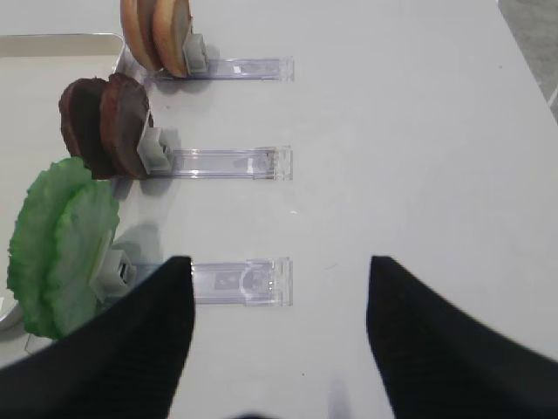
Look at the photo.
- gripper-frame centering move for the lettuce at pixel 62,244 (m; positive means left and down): [0.130, 0.054]
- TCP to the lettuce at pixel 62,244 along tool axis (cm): 12.5
